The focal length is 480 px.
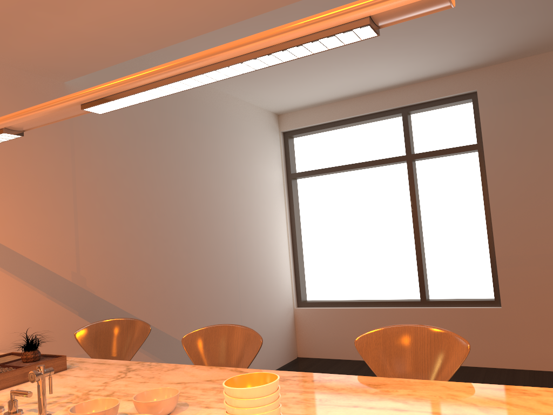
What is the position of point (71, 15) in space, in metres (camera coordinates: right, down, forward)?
(-1.01, -0.95, 2.37)

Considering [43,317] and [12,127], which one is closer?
[12,127]

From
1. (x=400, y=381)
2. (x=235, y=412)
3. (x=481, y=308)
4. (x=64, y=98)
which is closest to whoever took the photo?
(x=235, y=412)

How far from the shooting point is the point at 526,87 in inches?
183

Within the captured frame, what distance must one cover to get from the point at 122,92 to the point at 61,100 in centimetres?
23

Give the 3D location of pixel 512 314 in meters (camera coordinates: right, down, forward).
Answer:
(2.30, 1.04, 4.66)

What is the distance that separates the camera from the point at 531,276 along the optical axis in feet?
15.0

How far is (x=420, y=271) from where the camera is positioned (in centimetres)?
519

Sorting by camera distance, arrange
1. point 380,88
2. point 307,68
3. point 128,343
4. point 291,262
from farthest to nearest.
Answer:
point 291,262, point 380,88, point 307,68, point 128,343

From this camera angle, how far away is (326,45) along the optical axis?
1.11 metres

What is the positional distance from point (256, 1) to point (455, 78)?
3.28 meters

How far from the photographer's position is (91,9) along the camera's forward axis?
234 cm

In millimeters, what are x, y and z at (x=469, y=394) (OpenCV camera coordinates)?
(553, 536, 1371)

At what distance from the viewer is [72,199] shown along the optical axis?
3218 millimetres

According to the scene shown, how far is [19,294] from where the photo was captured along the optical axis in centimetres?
283

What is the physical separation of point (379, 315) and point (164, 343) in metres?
2.54

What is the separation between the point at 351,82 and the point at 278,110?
1132mm

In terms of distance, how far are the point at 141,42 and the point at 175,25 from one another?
0.29 meters

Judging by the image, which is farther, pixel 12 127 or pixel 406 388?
pixel 12 127

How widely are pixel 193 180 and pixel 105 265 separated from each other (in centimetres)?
127

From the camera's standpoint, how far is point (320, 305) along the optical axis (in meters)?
5.77

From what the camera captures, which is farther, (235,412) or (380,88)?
(380,88)

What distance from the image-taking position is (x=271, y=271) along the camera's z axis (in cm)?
546
